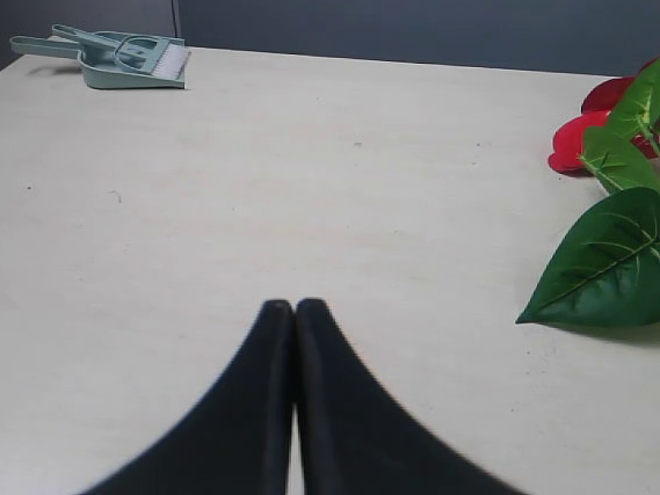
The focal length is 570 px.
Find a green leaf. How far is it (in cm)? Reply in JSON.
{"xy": [602, 275], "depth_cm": 33.4}
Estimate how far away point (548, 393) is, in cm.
29.9
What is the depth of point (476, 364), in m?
0.312
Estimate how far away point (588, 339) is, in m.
0.328
